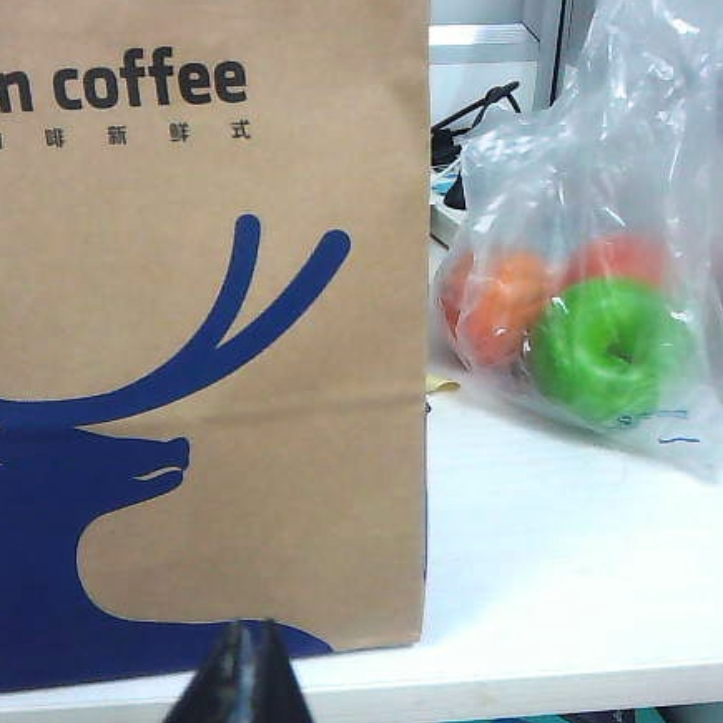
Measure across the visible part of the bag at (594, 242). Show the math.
Real size ≈ 21.0 cm
Edge pixels: (591, 429), (598, 3)
Apparent size = √((598 - 591)² + (429 - 3)²) = 426 px
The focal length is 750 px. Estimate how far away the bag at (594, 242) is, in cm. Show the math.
Depth = focal length · real size / apparent size = 750 · 21.0 / 426 = 37.0 cm
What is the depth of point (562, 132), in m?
0.373
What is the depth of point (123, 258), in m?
0.215
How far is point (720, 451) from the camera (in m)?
0.378
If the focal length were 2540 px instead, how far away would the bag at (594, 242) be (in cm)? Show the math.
Depth = focal length · real size / apparent size = 2540 · 21.0 / 426 = 125.2 cm
